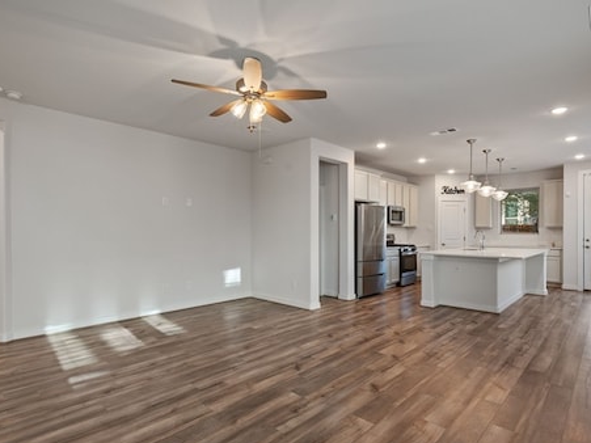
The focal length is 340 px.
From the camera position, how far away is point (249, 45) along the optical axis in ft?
8.99

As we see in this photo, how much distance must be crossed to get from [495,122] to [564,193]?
13.2 feet

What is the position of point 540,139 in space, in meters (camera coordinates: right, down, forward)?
(3.90, -1.29, 5.39)

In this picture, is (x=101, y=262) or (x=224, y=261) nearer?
(x=101, y=262)

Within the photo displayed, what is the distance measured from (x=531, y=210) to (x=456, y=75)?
6.67 metres

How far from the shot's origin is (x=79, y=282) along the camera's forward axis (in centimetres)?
441

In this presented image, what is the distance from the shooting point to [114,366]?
3.14m

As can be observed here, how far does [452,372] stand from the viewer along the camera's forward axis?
115 inches

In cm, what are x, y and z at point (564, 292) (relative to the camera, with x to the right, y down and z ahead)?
(541, 145, 667)

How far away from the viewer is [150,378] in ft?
9.46

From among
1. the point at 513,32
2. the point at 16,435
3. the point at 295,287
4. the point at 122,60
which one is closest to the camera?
the point at 16,435

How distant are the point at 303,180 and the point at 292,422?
12.7ft

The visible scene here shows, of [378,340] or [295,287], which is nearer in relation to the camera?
[378,340]

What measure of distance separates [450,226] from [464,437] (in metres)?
7.50

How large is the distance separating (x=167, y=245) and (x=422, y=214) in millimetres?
6672

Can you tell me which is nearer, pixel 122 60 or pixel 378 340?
pixel 122 60

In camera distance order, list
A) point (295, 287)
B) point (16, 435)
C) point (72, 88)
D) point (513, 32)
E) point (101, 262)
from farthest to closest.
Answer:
1. point (295, 287)
2. point (101, 262)
3. point (72, 88)
4. point (513, 32)
5. point (16, 435)

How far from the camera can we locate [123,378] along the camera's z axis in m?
2.89

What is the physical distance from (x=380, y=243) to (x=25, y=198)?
566 cm

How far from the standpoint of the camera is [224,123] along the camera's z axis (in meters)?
4.74

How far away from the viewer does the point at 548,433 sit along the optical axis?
2.05 metres

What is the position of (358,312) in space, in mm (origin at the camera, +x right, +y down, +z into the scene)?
(969, 1413, 5110)

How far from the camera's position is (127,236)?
4.87 m
